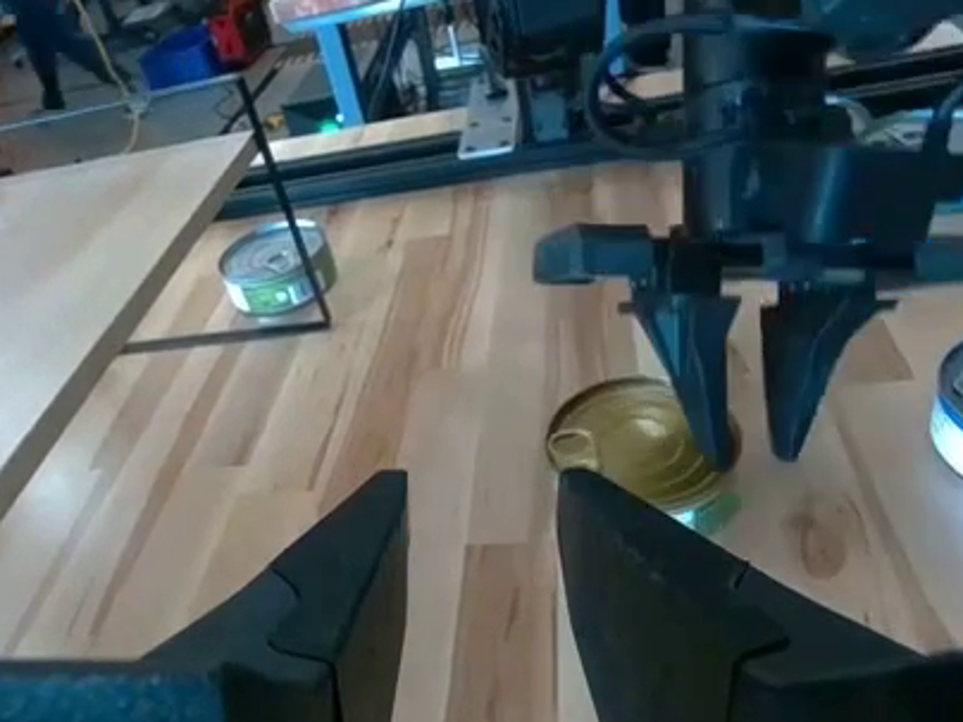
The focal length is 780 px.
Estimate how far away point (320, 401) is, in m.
0.481
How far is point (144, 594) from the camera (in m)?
0.390
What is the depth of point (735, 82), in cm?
30.1
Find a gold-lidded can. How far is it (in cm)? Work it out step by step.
Position in the image: (640, 446)
Edges: (562, 406), (718, 470)
Size in the image = sqrt((718 - 562)**2 + (470 - 406)**2) = 169 px
Physical size ~ 8.2 cm
Depth = focal length * physical size / size in the image = 780 * 8.2 / 169 = 37.8 cm
